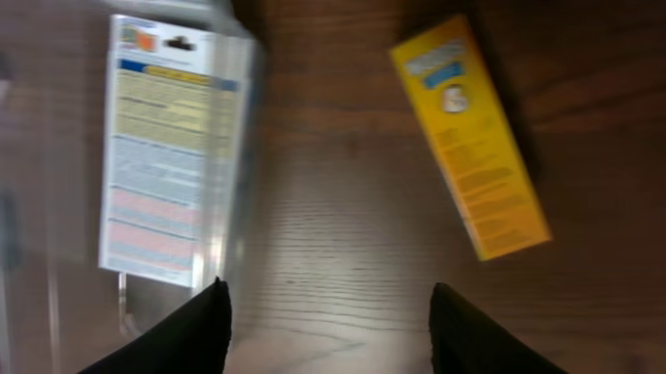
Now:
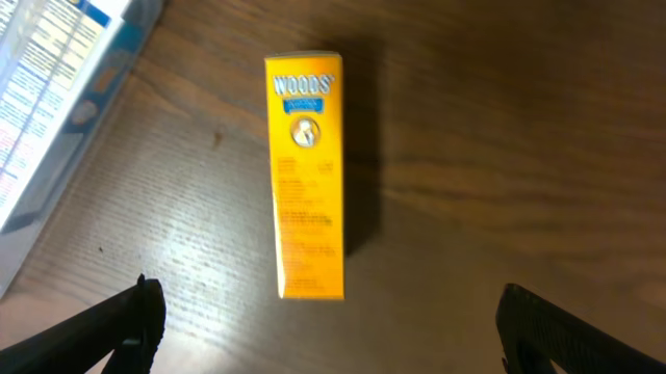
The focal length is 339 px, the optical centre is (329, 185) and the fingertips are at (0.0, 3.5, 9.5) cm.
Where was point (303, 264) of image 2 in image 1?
[496, 221]
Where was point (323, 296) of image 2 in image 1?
[529, 243]
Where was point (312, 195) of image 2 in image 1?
[481, 154]
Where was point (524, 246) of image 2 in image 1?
out of view
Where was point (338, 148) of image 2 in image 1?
[492, 99]
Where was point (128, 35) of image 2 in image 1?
[255, 91]
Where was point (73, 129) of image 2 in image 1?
[241, 188]
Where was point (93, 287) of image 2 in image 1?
[294, 315]
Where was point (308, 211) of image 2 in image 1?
[484, 170]
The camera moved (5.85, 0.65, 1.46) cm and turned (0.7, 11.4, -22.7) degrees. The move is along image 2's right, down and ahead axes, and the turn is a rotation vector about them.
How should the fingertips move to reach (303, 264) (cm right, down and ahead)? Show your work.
Match in image 1: (496, 221)
Lens distortion: small
Without the rotation = (496, 221) rotated by (-0.7, -11.4, 22.7) degrees = (395, 268)
Parallax in x = 395 − 303 = 92 px
Pixels from centre = 395 − 329 = 66 px
Depth = (focal length × move right − pixels from centre × move ahead) ÷ parallax = (339 × 5.85 − 66 × 1.46) ÷ 92 = (1983.15 − 96.36) ÷ 92 = 1886.79 ÷ 92 = 20.5 cm
Right of the camera = (x − centre x) × depth ÷ focal length = (303 − 329) × 20.5 ÷ 339 = -1.6 cm
Down from the camera = (y − centre y) × depth ÷ focal length = (264 − 185) × 20.5 ÷ 339 = 4.8 cm
Offset = (right, down, depth) − fingertips = (-1.6, 4.8, 20.5) − (0.0, 3.5, 9.5) = (-1.6, 1.3, 11.0) cm
Between the fingers? no
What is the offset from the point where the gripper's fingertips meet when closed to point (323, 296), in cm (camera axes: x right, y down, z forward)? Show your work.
Match in image 1: (529, 243)
Lens distortion: small
Without the rotation = (529, 243) rotated by (-0.7, -11.4, 22.7) degrees = (414, 297)
Parallax in x = 414 − 323 = 91 px
Pixels from centre = 414 − 329 = 85 px
Depth = (focal length × move right − pixels from centre × move ahead) ÷ parallax = (339 × 5.85 − 85 × 1.46) ÷ 91 = (1983.15 − 124.1) ÷ 91 = 1859.05 ÷ 91 = 20.4 cm
Right of the camera = (x − centre x) × depth ÷ focal length = (323 − 329) × 20.4 ÷ 339 = -0.4 cm
Down from the camera = (y − centre y) × depth ÷ focal length = (296 − 185) × 20.4 ÷ 339 = 6.7 cm
Offset = (right, down, depth) − fingertips = (-0.4, 6.7, 20.4) − (0.0, 3.5, 9.5) = (-0.4, 3.2, 10.9) cm
Between the fingers? no
